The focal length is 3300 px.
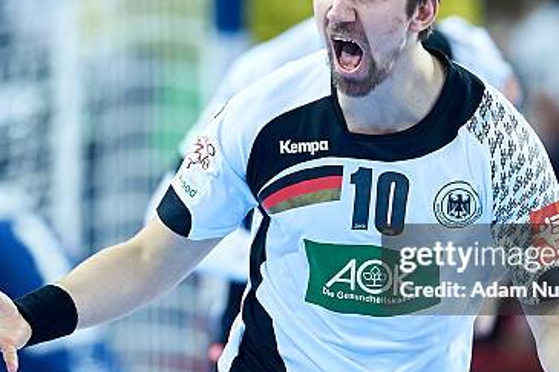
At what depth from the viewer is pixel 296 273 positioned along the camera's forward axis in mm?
7826

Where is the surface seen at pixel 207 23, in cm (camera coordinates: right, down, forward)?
(-32, -71, 1447)

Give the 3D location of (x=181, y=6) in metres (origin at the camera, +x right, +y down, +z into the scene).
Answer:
(-0.43, -0.79, 14.58)

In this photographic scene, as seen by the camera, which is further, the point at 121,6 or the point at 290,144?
the point at 121,6

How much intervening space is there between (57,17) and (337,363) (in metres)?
6.59

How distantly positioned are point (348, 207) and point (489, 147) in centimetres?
36

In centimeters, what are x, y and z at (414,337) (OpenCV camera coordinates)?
(32, 36, 781)

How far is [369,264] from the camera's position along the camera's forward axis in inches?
304

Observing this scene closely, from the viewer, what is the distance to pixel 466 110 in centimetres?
761

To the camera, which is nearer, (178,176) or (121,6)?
(178,176)

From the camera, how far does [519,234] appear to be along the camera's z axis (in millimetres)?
7760

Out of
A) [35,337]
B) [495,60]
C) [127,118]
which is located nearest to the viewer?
[35,337]

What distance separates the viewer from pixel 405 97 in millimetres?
7622

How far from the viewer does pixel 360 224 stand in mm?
7683

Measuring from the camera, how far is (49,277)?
12343mm

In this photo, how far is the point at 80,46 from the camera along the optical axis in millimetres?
14189

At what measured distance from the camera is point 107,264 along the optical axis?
308 inches

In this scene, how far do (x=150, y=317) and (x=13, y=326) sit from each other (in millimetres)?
6748

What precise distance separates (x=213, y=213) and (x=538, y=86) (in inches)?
360

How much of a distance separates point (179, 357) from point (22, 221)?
6.10 feet

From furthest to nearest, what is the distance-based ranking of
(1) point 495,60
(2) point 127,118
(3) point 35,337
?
(2) point 127,118, (1) point 495,60, (3) point 35,337

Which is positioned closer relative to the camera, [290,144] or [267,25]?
[290,144]

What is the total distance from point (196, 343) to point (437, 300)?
255 inches
